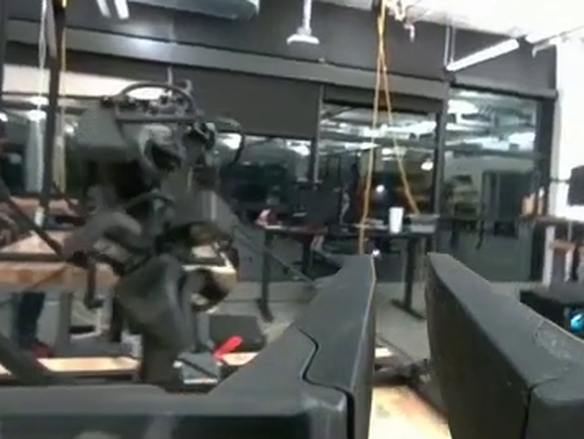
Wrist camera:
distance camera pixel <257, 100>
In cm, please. about 474.0 cm
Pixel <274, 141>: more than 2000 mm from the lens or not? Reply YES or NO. YES
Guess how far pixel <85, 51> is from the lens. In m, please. about 4.588 m
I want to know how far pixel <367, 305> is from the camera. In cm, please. about 8.0 cm
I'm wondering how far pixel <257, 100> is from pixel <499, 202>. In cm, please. about 255.8 cm
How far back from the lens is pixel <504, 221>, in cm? about 514.1 cm
